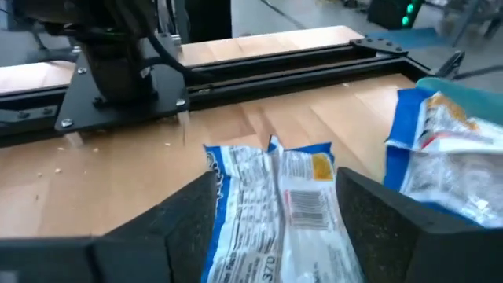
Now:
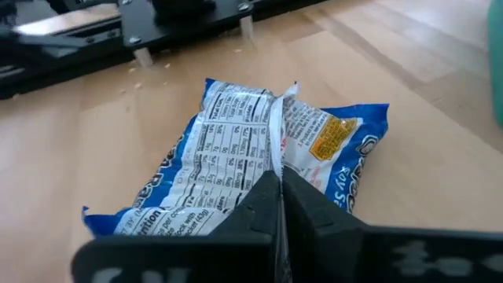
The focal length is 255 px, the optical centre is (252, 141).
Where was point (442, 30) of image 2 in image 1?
[353, 154]
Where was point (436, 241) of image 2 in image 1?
on the gripper
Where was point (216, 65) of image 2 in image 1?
[144, 157]
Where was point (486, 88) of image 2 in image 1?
hidden
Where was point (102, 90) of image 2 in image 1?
[22, 169]
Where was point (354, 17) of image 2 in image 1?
[283, 123]
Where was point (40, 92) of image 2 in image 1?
out of view
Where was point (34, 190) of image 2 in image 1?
out of view
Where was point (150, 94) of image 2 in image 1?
[67, 184]
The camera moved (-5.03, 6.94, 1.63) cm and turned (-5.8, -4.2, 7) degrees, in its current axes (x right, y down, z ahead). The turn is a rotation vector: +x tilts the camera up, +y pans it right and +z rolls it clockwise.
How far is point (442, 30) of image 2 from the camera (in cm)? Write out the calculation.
In image 1: (353, 154)
Lens distortion: small
Corrected for the turn = (353, 154) rotated by (5.8, 4.2, -7) degrees = (375, 114)
Parallax in y = 114 − 30 = 84 px
Pixels from centre = 114 − 141 = -27 px
Depth = (focal length × move down − pixels from centre × move ahead) ÷ parallax = (255 × 6.94 − (-27) × 1.63) ÷ 84 = (1769.7 − (-44.01)) ÷ 84 = 1813.71 ÷ 84 = 21.6 cm
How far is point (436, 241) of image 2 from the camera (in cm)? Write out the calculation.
In image 1: it moves with the camera, so can't triangulate
Depth ≈ 3.5 cm
